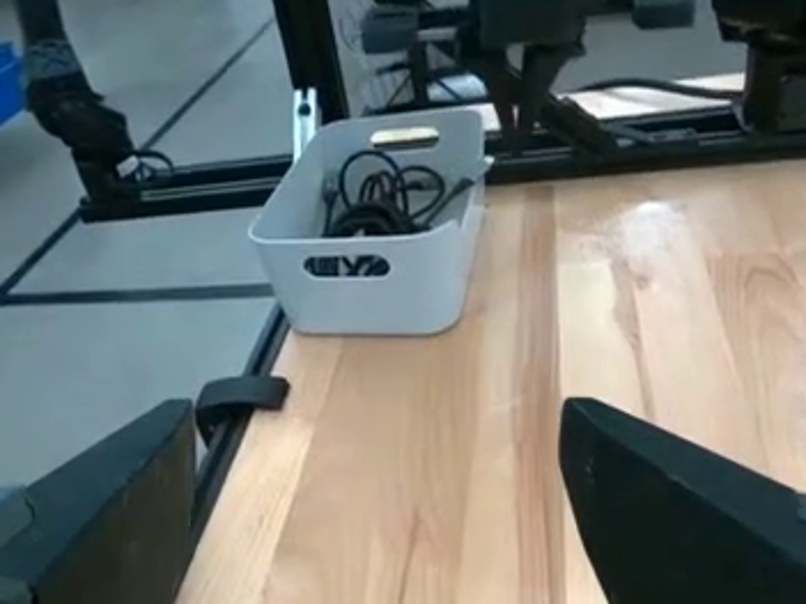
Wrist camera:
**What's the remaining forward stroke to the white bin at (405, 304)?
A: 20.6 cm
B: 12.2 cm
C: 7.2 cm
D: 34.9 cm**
D

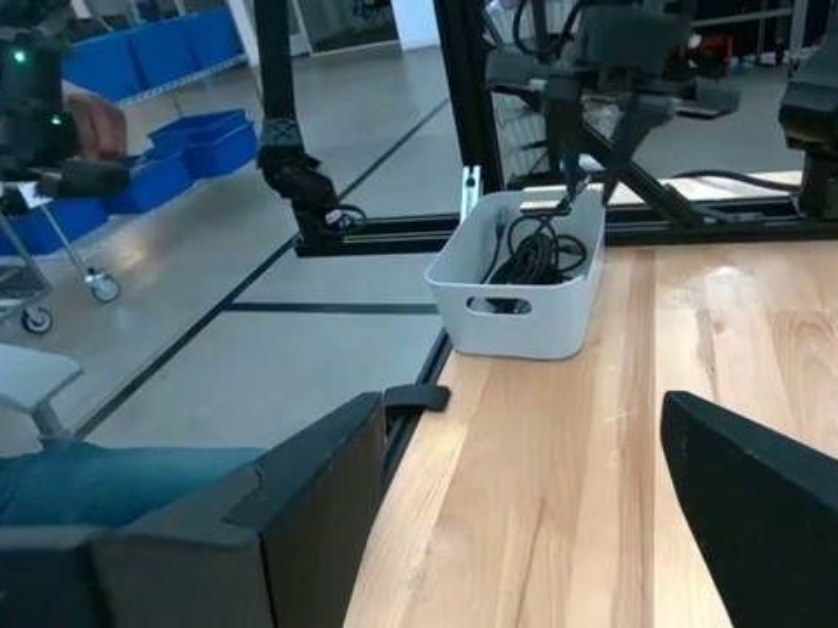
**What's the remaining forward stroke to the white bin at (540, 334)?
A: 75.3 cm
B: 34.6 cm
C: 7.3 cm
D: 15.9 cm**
B

